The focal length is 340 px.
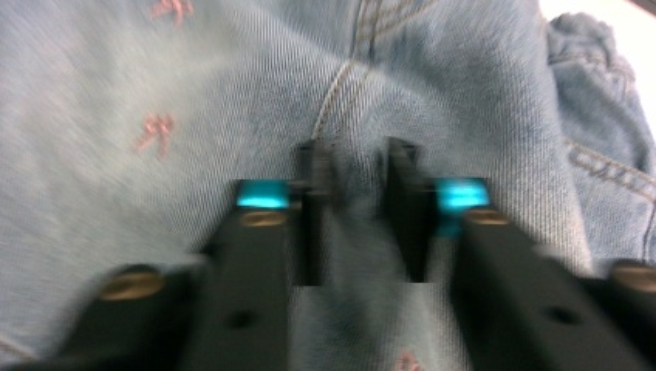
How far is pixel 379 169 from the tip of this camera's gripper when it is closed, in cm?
2.4

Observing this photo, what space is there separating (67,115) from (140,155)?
0.129 ft

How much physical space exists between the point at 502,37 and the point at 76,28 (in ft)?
0.63

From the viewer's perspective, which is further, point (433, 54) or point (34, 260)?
point (433, 54)

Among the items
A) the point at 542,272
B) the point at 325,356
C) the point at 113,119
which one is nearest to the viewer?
the point at 542,272

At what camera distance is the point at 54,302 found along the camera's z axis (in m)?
0.11

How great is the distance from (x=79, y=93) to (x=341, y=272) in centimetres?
13.6

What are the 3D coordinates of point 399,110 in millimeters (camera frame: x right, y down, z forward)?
(31, -32, 142)

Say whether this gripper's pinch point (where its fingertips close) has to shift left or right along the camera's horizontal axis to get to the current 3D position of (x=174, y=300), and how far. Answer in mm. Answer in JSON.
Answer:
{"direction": "left", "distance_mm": 36}

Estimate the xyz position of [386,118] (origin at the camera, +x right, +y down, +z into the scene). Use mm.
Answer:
(24, -28, 140)

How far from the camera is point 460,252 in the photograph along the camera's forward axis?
0.08 metres

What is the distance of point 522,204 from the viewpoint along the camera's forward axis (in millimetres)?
115

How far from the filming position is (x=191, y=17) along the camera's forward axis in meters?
0.16

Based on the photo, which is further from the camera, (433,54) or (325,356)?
(433,54)

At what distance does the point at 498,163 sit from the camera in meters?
0.12

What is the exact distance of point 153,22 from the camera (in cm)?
16.1

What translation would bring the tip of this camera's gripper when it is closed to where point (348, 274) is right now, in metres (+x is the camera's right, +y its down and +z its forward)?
(-0.001, 0.026, 0.010)

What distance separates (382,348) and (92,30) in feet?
0.61

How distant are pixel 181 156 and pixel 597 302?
0.13 m

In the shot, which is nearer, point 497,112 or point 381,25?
point 497,112

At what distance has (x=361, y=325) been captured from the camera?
0.11 meters

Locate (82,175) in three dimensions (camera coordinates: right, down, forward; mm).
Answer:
(-95, -4, 130)

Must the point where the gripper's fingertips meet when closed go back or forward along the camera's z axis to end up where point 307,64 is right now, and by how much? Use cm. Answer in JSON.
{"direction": "forward", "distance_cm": 3.3}

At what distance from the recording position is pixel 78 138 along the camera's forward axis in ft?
0.45

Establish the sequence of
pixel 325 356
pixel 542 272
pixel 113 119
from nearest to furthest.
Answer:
pixel 542 272 < pixel 325 356 < pixel 113 119

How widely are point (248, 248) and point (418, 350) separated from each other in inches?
2.94

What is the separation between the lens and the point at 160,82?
0.15 m
